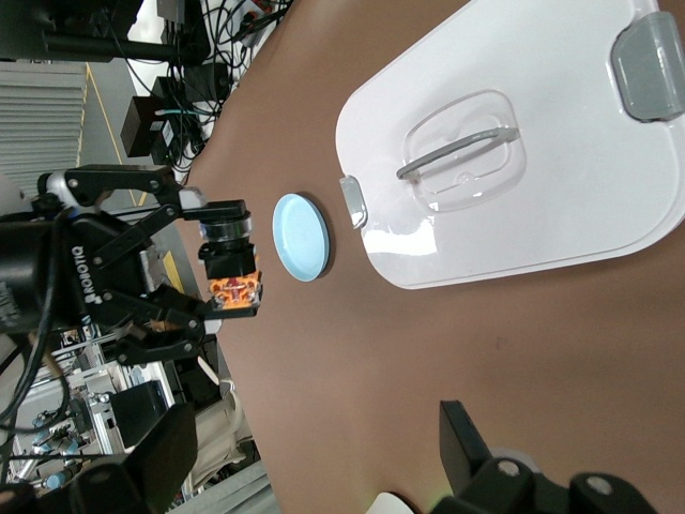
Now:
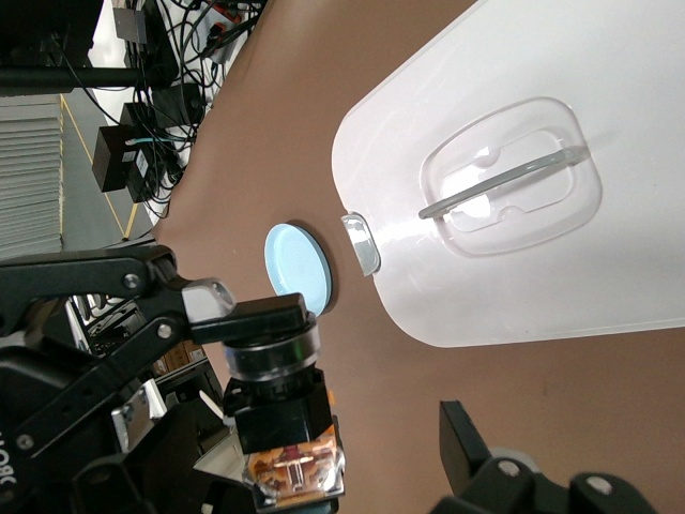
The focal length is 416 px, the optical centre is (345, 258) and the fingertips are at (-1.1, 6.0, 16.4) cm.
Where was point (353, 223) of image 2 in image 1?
[348, 184]
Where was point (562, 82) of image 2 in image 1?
[503, 79]
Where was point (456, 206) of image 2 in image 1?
[425, 169]
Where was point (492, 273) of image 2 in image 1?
[451, 225]
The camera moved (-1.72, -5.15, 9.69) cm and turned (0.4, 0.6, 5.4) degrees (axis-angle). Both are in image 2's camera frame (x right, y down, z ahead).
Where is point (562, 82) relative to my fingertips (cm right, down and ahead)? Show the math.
Same point in image 1: (503, 79)
Lens distortion: small
With the camera's turn undone = (503, 79) rotated by (-0.4, -0.6, -5.4) degrees = (480, 69)
Shift in x = 480 - 562 = -82 px
Pixels from centre = 480 - 345 = 135 px
Depth = (focal length * move right - pixels from centre * move ahead) / shift = (416 * (-1.72) - 135 * 9.69) / (-82) = (-715.52 - 1308.15) / (-82) = -2023.67 / (-82) = 24.7 cm
Right of the camera ≈ 13.0 cm
Down from the camera ≈ -10.6 cm
Offset = (right, down, depth) - fingertips = (13.0, -10.6, 24.7) - (-1.1, 6.0, 16.4) = (14.1, -16.6, 8.3) cm
Is that point where the fingertips would close? no
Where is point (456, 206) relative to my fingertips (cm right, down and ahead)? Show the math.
Same point in image 1: (425, 169)
Lens distortion: small
With the camera's turn undone = (425, 169) rotated by (-0.4, -0.6, -5.4) degrees = (412, 165)
Shift in x = 412 - 456 = -44 px
Pixels from centre = 412 - 345 = 67 px
Depth = (focal length * move right - pixels from centre * move ahead) / shift = (416 * (-1.72) - 67 * 9.69) / (-44) = (-715.52 - 649.23) / (-44) = -1364.75 / (-44) = 31.0 cm
Right of the camera = (x - centre x) * depth / focal length = (456 - 345) * 31.0 / 416 = 8.3 cm
Down from the camera = (y - centre y) * depth / focal length = (206 - 258) * 31.0 / 416 = -3.9 cm
Offset = (right, down, depth) - fingertips = (8.3, -3.9, 31.0) - (-1.1, 6.0, 16.4) = (9.4, -9.9, 14.6) cm
Is that point where the fingertips would close? no
